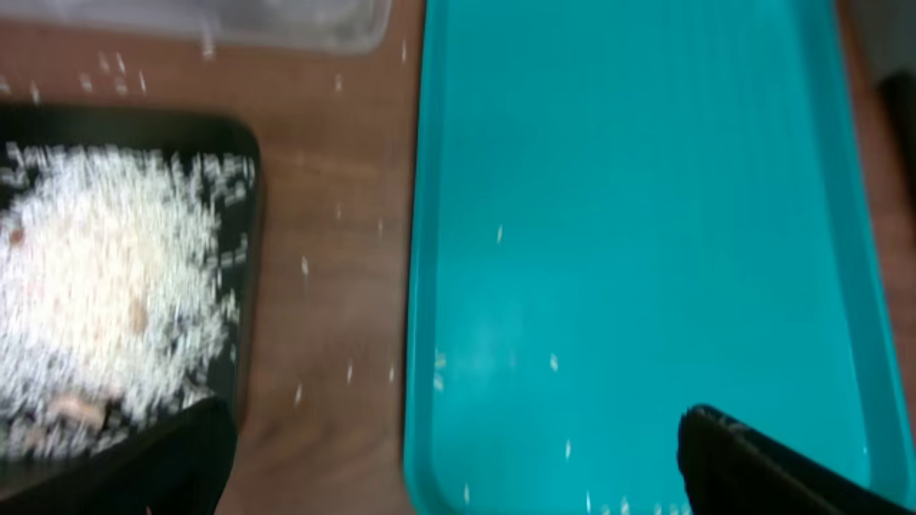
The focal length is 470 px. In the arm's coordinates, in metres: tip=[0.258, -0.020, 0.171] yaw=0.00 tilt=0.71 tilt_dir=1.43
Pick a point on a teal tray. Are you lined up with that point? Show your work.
Teal tray: pixel (644, 263)
Spot straight below the gripper: (421, 391)
Error right in the picture ≈ 0.140 m
Error up in the picture ≈ 0.080 m
Picture right, in the arm's axes = (cos(yaw), sin(yaw)) = (cos(0.00), sin(0.00)) = (1.000, 0.000)
Picture up, in the arm's axes = (-sin(yaw), cos(yaw)) = (0.000, 1.000)
Move = error right × picture right + error up × picture up = 0.140 × (1.000, 0.000) + 0.080 × (0.000, 1.000) = (0.140, 0.080) m
Goal = tip + move = (0.258, -0.020) + (0.140, 0.080) = (0.398, 0.060) m
Distance to move = √(0.140² + 0.080²) = 0.161 m
Lined up (within 0.02 m)? 0.161 ≥ 0.02, so no
